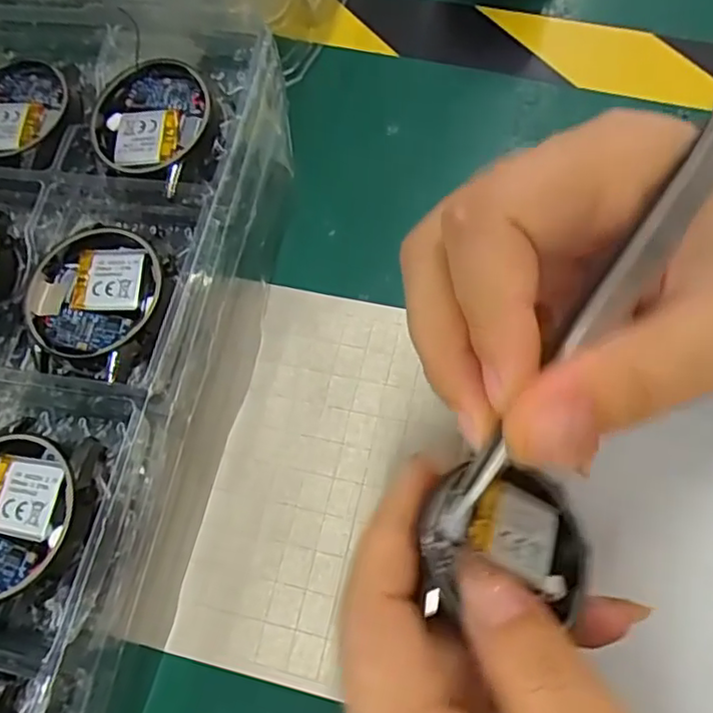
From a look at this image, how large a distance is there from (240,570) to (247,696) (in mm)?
36

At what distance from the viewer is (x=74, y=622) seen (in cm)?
15.4

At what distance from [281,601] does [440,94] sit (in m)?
0.213

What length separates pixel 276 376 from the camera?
22.1cm

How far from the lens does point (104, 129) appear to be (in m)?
0.220

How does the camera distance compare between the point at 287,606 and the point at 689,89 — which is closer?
the point at 287,606

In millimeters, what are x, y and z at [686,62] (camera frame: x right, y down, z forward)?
(143, -128, 265)

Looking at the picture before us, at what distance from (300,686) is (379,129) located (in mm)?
212

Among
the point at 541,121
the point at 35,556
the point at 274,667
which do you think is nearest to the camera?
the point at 35,556

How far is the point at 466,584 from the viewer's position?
135 millimetres

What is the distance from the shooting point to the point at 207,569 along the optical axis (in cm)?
19.4

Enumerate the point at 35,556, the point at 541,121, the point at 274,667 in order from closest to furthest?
the point at 35,556 < the point at 274,667 < the point at 541,121

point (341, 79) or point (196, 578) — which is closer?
point (196, 578)

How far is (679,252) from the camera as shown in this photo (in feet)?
0.431

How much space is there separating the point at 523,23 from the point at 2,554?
0.956 ft

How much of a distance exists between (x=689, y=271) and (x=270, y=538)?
14.3 cm

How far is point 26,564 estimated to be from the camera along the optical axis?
0.535ft

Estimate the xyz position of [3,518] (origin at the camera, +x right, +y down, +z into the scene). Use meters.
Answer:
(-0.098, 0.045, 0.169)

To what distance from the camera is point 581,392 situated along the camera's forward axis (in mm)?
122

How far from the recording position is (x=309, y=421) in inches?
8.46

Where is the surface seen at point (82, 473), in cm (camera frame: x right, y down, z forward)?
(-7.6, 3.2, 16.9)

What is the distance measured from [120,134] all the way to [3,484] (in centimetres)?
12.4

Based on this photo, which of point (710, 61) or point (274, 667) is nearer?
point (274, 667)
